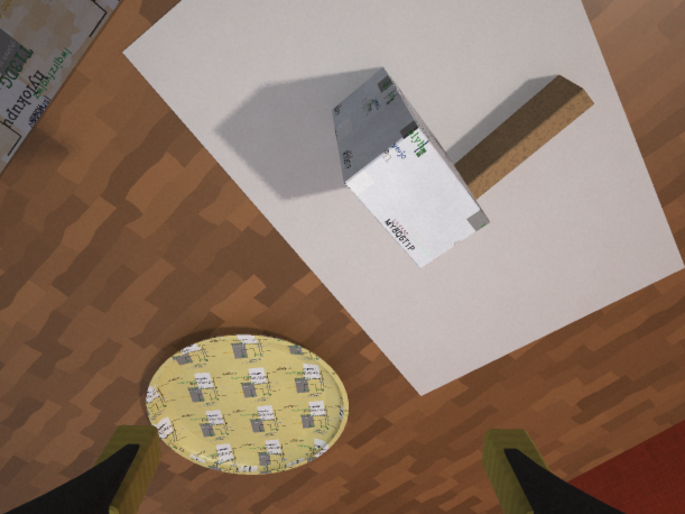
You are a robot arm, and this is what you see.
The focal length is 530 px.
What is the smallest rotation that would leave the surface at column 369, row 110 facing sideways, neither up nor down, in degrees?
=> Approximately 0°.
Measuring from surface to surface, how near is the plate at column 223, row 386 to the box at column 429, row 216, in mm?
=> Approximately 167 mm.
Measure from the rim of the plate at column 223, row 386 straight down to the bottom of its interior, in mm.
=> Approximately 12 mm.
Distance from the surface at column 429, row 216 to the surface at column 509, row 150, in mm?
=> Approximately 111 mm.
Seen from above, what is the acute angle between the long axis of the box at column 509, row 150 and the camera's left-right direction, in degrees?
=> Approximately 44°.
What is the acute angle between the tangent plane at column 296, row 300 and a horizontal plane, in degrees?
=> Approximately 0°.
